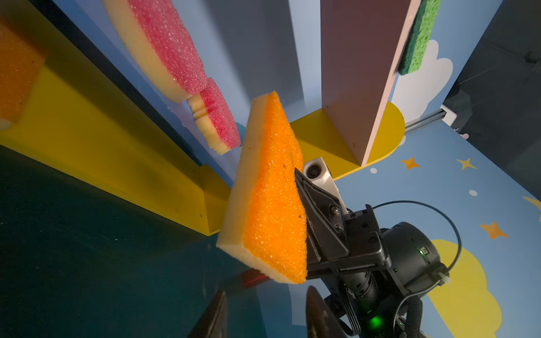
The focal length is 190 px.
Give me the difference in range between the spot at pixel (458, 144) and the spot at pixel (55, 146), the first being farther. 53 cm
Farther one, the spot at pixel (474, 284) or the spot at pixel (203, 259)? the spot at pixel (474, 284)
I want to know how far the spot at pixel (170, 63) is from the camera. 16 cm
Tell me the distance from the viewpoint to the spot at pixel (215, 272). 42 cm
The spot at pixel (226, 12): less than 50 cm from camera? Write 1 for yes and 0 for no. 1
